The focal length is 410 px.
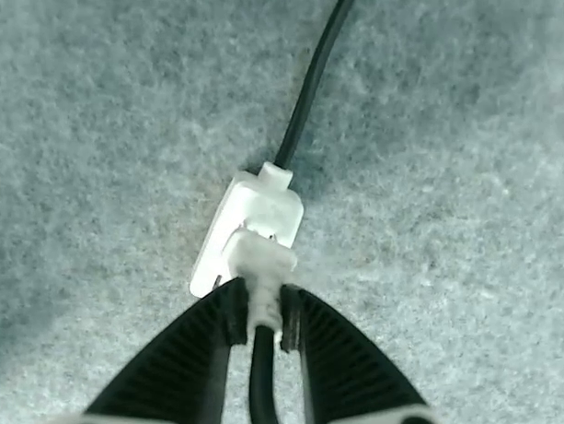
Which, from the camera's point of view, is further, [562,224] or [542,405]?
[542,405]

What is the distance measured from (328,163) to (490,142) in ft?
0.207

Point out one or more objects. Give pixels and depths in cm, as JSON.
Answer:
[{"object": "white socket block", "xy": [250, 215], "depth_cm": 14.2}, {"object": "small white two-prong plug", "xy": [262, 258], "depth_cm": 13.5}]

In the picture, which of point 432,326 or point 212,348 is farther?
point 432,326

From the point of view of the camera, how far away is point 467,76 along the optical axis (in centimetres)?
14.9

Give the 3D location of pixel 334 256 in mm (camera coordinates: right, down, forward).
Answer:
(22, 19, 175)

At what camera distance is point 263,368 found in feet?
0.339

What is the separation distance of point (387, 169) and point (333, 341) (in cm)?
8.3

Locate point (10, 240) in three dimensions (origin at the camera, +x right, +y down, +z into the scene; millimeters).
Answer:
(-106, 11, 165)

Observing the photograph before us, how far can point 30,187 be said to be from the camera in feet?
0.517

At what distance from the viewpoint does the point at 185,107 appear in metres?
0.149

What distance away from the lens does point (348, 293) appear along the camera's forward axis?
0.182 meters

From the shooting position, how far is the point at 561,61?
0.489ft

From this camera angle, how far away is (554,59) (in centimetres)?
14.9

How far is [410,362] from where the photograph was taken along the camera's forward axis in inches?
7.81

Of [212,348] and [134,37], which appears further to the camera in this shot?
[134,37]

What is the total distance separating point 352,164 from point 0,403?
195 mm

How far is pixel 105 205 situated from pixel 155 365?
0.294 feet
